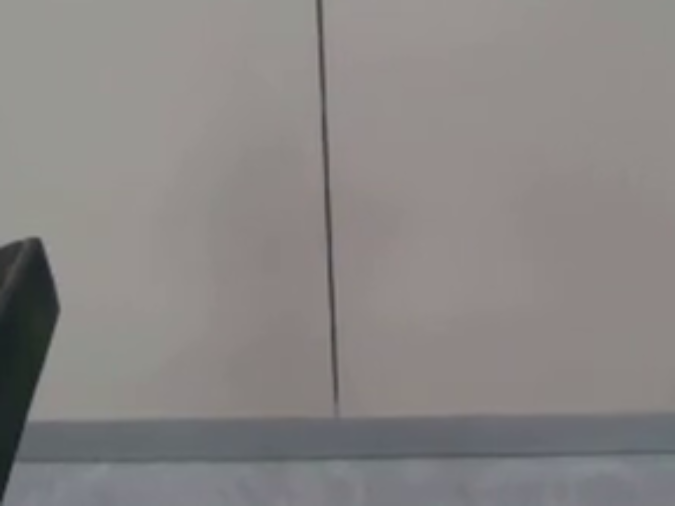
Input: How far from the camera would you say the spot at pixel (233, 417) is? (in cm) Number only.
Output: 88.0
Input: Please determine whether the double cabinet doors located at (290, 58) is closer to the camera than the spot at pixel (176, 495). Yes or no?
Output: Yes.
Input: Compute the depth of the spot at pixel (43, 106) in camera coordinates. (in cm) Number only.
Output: 69.8
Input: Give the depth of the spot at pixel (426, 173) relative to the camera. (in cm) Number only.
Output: 73.2
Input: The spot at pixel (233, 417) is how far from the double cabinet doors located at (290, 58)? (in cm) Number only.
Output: 35.2
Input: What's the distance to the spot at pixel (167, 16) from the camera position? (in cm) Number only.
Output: 66.1
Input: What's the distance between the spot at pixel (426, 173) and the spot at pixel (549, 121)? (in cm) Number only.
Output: 9.6
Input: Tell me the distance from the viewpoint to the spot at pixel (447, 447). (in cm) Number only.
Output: 96.7
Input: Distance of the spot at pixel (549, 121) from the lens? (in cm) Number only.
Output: 70.5
